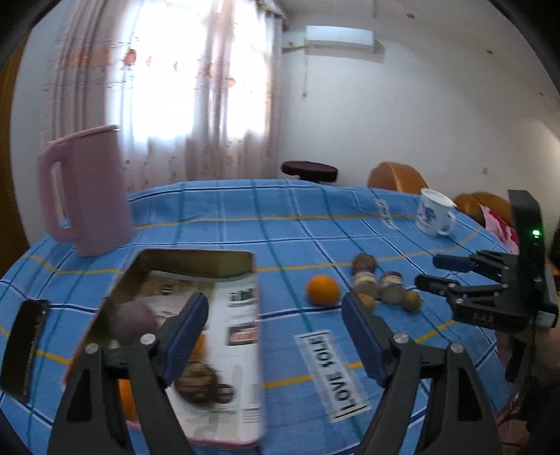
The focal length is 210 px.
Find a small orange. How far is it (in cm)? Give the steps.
Position in the image: (323, 291)
Edges: (323, 275), (323, 306)
Apparent size = 306 − 275 = 31 px
Real size ≈ 3.5 cm
Distance from the camera = focal length × real size ÷ apparent size = 210 × 3.5 ÷ 31 = 23.7 cm
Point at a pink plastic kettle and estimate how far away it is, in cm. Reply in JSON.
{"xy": [100, 218], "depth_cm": 26.9}
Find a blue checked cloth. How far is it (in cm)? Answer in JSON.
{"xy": [302, 229], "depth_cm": 40.0}
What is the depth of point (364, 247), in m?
0.358
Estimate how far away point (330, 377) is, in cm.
15.3
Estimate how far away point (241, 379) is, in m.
0.150
